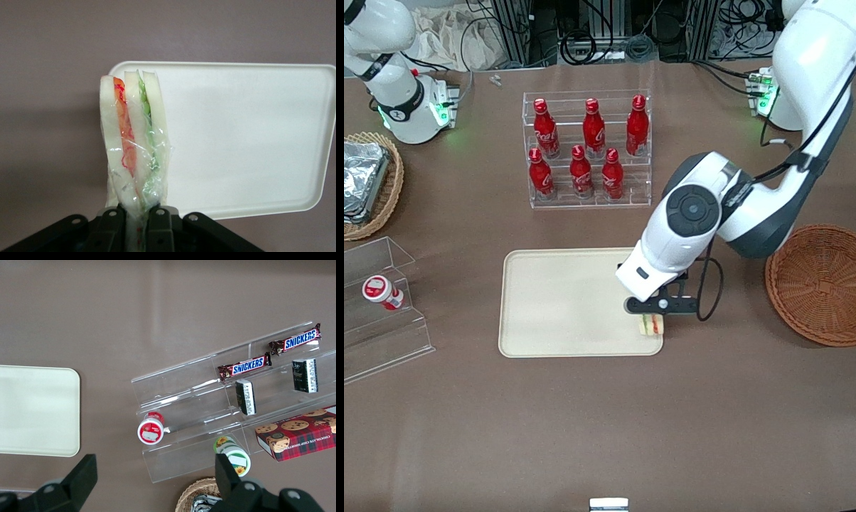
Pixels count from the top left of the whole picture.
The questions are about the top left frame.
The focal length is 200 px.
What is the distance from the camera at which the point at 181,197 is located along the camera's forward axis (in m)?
0.35

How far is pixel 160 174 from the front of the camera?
0.13 metres

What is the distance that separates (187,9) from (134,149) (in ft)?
0.84

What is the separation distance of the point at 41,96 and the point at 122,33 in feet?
0.49

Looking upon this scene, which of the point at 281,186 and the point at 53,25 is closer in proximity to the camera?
the point at 53,25

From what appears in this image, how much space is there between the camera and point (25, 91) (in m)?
0.29

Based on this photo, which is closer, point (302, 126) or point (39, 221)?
point (39, 221)

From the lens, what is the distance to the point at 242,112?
339 mm

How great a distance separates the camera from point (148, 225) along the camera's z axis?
0.336 feet

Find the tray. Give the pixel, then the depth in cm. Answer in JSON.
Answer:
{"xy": [241, 136], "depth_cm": 34.8}

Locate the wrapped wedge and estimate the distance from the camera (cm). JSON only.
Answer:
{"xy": [136, 142], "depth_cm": 13.2}

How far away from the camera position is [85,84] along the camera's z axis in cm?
29.8

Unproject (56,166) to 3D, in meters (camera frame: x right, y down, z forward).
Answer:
(-0.178, 0.059, 0.317)

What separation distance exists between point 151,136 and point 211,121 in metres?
0.22

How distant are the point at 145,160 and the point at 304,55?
345 mm

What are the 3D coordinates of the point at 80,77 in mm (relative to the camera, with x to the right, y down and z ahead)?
(-129, -74, 296)

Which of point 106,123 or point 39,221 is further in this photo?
point 39,221

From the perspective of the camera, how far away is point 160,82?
311 mm

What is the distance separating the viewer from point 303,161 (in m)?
0.38
